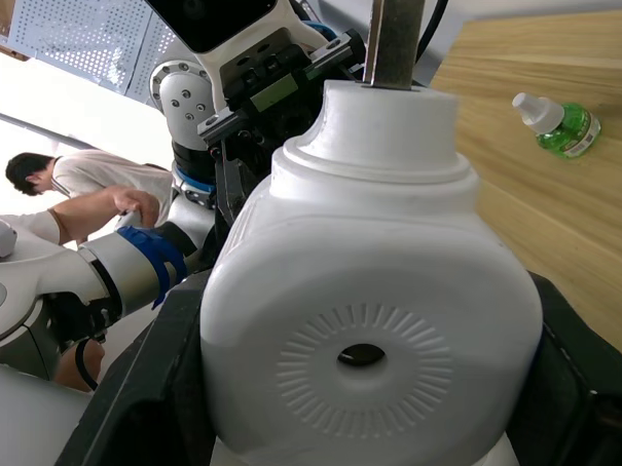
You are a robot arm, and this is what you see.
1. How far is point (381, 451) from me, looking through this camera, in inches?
Approximately 2.9 inches.
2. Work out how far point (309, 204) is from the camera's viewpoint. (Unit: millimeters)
Approximately 64 millimeters.
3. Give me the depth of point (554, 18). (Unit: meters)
Approximately 0.440 meters.
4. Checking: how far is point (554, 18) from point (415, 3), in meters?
Approximately 0.497 meters.
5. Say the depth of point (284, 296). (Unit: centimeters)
Approximately 6.1 centimeters.
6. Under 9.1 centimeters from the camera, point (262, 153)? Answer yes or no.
No.
